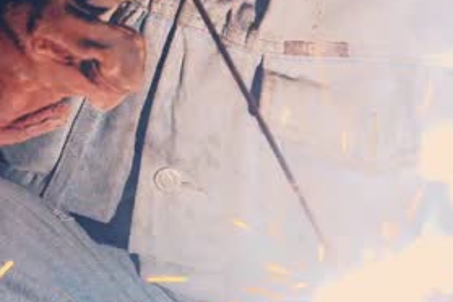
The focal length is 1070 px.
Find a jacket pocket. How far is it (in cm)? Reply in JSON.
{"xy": [361, 137], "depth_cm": 79.0}
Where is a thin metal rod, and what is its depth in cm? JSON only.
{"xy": [250, 101], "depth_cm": 68.3}
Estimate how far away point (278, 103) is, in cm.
78.0
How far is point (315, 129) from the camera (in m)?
0.789
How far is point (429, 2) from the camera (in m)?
0.757
